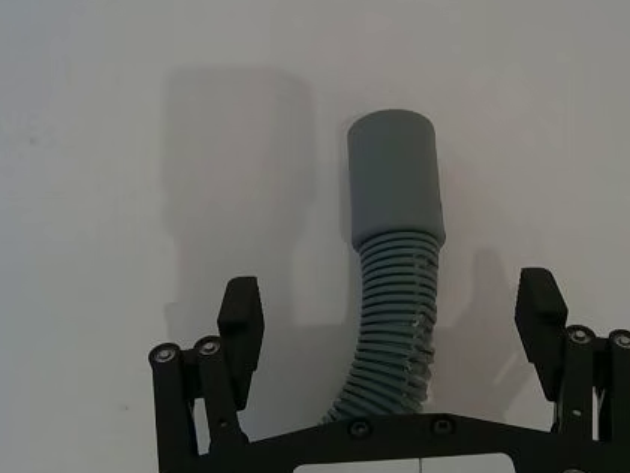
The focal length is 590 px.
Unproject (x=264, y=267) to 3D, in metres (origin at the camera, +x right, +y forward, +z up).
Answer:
(-0.017, 0.208, -0.011)

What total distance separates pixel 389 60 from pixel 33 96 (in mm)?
137

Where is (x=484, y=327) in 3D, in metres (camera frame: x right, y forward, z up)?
(0.057, 0.195, -0.031)

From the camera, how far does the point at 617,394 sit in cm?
13.4

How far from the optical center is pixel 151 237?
215 mm

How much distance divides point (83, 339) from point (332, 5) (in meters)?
0.160

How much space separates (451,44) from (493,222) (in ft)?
0.264

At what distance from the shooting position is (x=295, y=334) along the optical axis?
198mm

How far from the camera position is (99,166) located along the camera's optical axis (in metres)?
0.224

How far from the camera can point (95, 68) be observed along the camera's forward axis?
0.766 feet

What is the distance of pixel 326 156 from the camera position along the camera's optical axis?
22.3 centimetres

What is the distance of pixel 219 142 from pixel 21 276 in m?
0.082

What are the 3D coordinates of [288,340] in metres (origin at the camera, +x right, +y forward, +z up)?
(-0.009, 0.198, -0.035)

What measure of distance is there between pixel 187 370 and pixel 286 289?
0.193ft

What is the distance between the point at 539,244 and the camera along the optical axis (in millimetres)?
205

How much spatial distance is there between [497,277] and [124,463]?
5.30 inches

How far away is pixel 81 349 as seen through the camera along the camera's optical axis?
0.199 metres

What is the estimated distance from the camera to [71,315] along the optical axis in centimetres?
20.4
